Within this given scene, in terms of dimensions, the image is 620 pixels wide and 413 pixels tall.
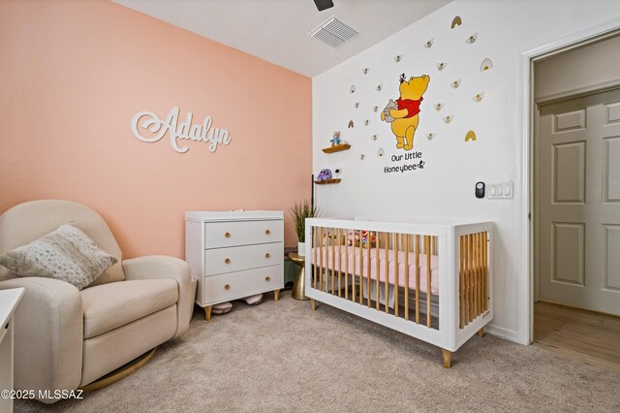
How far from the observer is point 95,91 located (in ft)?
7.27

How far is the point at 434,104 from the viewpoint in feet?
7.97

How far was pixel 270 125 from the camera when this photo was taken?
329 cm

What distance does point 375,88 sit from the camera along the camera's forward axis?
2.91 m

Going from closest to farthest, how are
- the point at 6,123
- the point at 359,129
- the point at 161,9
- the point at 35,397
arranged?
1. the point at 35,397
2. the point at 6,123
3. the point at 161,9
4. the point at 359,129

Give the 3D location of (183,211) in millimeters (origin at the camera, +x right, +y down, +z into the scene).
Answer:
(-1168, 49, 2654)

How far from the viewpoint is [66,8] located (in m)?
2.09

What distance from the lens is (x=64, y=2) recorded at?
2084 millimetres

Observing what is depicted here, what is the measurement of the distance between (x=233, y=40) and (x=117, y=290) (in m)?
2.44

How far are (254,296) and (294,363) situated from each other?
1.09m

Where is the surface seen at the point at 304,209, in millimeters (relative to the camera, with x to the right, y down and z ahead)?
(-62, 39, 3324)

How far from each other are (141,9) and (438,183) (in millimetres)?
2860

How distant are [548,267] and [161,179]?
3.79 meters

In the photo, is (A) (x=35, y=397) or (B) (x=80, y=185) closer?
(A) (x=35, y=397)

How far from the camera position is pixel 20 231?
172 cm

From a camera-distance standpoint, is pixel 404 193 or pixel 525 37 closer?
pixel 525 37

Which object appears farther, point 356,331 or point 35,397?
point 356,331

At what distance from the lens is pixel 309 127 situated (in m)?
3.65

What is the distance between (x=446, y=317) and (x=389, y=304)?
0.50m

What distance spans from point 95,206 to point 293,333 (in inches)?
70.8

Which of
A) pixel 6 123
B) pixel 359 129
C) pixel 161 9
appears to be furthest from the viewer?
pixel 359 129

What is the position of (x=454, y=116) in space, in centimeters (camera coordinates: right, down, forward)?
(116, -72, 230)

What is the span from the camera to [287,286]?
129 inches
